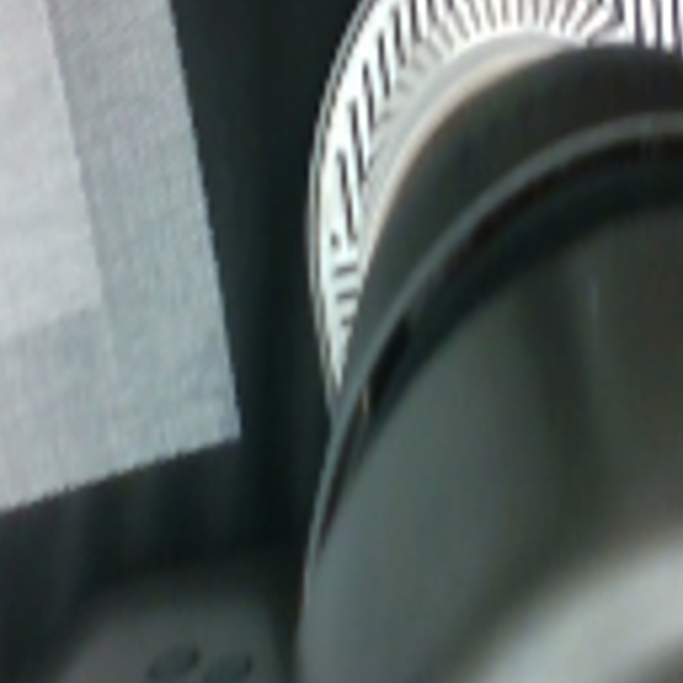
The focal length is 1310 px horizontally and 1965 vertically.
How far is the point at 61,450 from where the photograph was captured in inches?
18.60

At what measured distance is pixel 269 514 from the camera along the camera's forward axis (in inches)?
18.32

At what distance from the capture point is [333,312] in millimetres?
433

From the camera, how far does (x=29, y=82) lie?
1.483 feet

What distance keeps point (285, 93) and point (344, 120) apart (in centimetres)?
3.2

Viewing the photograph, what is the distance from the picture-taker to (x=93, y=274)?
461 millimetres

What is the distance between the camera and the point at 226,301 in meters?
0.457

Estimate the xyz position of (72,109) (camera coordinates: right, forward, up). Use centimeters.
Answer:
(-9.1, 45.2, 5.2)

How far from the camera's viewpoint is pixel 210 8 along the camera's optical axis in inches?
17.38

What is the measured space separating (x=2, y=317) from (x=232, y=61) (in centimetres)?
10.3

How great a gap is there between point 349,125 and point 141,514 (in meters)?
0.126

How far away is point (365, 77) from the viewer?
41.7cm

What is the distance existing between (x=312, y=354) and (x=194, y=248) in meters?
0.047

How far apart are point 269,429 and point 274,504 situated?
1.8 centimetres

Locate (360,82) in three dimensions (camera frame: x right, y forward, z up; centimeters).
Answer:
(0.6, 41.7, 5.5)

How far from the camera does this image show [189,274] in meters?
0.457

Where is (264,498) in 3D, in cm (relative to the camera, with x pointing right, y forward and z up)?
(-2.8, 46.5, -3.7)
